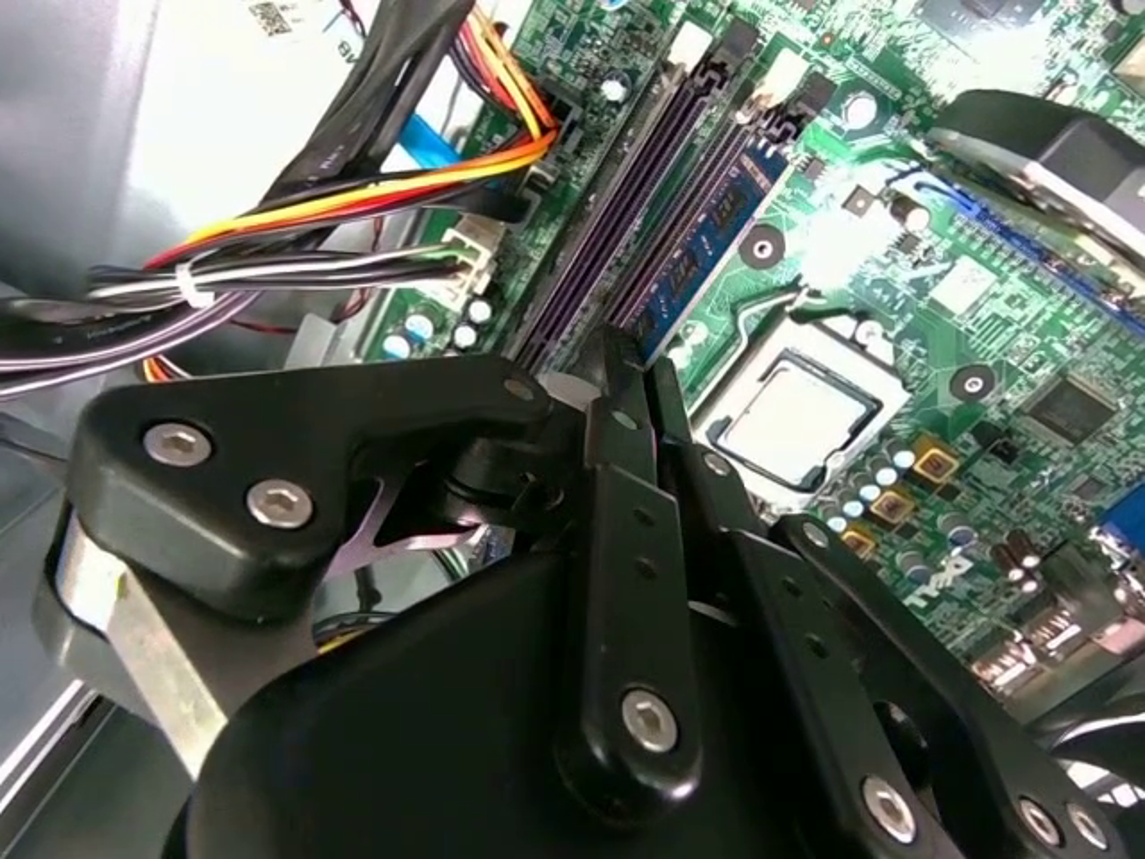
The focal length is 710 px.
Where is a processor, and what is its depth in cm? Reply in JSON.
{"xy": [797, 410], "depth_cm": 20.6}
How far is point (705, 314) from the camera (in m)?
0.199
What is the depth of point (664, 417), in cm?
14.2
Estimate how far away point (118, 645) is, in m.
0.075
